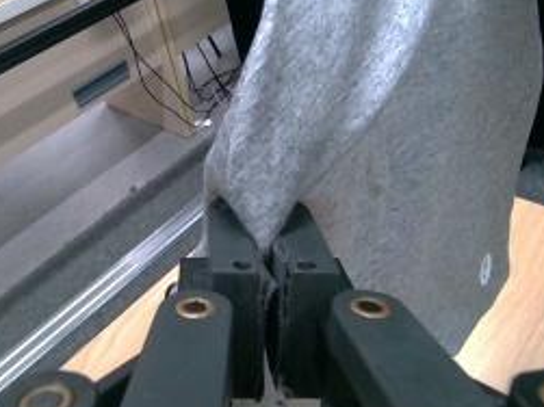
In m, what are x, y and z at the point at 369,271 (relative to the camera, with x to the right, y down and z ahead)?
(0.033, 0.024, 0.170)

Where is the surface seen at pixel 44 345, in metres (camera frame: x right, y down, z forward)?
(-0.605, 0.379, 1.176)

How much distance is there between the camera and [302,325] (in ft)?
0.271

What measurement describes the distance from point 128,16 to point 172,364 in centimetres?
153.3

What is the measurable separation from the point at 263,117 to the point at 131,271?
1323 mm

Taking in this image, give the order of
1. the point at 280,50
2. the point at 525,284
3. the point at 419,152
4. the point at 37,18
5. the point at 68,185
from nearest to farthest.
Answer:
the point at 280,50, the point at 419,152, the point at 525,284, the point at 37,18, the point at 68,185

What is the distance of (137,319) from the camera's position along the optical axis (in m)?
0.510

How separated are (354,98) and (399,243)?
8.8cm

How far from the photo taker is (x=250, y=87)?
9.2 cm

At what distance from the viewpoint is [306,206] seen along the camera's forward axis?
0.113 m

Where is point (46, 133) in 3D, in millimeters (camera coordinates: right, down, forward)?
(-677, -213, 1334)

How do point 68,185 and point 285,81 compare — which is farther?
point 68,185

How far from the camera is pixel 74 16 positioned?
95.3 centimetres

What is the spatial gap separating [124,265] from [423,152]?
1287mm

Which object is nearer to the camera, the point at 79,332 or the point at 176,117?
the point at 79,332

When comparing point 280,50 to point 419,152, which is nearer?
point 280,50

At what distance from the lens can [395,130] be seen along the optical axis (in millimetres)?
155

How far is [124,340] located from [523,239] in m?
0.439

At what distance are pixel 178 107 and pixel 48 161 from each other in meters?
0.577

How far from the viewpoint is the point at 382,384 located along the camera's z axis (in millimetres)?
59

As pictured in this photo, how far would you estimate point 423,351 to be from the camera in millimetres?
65

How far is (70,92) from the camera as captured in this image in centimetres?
134.6

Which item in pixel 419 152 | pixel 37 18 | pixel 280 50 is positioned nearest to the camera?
pixel 280 50
